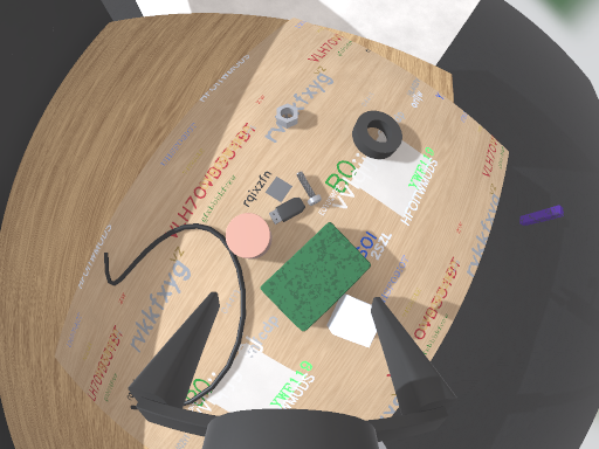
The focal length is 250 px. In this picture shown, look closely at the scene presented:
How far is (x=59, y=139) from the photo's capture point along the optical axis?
0.277 meters

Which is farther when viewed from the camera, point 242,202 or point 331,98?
point 331,98

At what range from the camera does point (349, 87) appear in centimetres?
30.7

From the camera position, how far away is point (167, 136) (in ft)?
0.928

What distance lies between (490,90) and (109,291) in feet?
7.163

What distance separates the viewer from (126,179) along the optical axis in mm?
271

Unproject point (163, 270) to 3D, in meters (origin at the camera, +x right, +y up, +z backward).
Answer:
(-0.156, -0.053, -0.255)

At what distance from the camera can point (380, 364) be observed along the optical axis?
24.8cm

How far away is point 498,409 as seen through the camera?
887mm

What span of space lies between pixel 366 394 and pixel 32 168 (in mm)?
654

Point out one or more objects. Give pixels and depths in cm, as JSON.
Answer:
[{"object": "sponge", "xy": [316, 277], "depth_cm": 23.6}, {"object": "cylinder", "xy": [248, 235], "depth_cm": 23.9}, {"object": "cube", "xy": [352, 320], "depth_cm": 21.8}, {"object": "bolt", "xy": [308, 190], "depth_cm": 26.8}, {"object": "plug", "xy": [287, 211], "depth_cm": 26.6}, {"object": "nut", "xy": [284, 111], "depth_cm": 28.9}]

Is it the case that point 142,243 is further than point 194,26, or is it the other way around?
point 194,26

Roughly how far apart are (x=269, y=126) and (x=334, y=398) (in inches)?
13.12

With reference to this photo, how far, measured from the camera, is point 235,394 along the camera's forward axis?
23.5 cm

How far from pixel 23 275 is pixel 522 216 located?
1985mm

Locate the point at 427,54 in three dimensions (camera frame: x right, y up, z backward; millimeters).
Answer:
(284, 377, -414)

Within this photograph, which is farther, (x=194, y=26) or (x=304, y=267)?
(x=194, y=26)

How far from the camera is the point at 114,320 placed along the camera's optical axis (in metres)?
0.240
